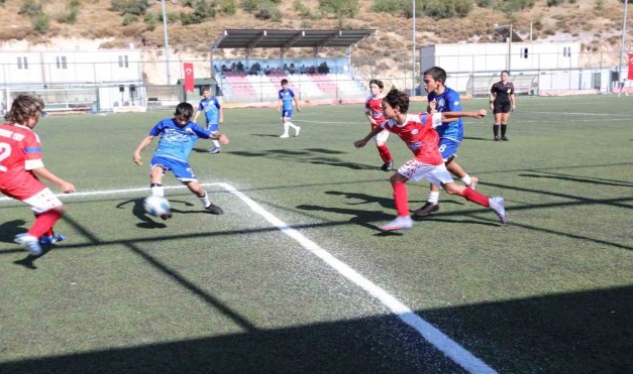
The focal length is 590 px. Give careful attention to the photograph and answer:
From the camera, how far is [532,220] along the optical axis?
22.4ft

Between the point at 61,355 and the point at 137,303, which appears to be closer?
the point at 61,355

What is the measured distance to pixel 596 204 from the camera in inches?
298

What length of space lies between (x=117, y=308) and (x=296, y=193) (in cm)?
459

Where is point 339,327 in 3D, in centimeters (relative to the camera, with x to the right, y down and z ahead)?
(15, 92, 392)

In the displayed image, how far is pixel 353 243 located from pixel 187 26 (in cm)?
6255

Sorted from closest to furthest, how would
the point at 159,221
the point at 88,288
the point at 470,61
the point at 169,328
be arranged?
1. the point at 169,328
2. the point at 88,288
3. the point at 159,221
4. the point at 470,61

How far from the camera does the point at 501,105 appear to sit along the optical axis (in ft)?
51.2

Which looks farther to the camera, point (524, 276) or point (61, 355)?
point (524, 276)

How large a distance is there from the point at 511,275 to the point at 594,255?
1043 mm

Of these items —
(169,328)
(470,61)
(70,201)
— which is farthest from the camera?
(470,61)

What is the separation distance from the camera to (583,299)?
4323mm

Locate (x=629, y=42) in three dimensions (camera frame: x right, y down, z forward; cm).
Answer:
(3501, -1618, 6773)

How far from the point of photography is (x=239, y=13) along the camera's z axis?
71.2m

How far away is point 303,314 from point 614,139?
43.9 ft

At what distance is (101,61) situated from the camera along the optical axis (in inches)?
1834

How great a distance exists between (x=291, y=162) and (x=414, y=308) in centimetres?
806

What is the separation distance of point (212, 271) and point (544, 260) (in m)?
2.90

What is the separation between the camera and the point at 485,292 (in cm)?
449

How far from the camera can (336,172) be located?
10664 millimetres

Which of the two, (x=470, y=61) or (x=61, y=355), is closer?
(x=61, y=355)

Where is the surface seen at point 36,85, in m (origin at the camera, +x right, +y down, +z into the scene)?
(-21.80, -7.95, 45.16)

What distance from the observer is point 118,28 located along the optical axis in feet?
202
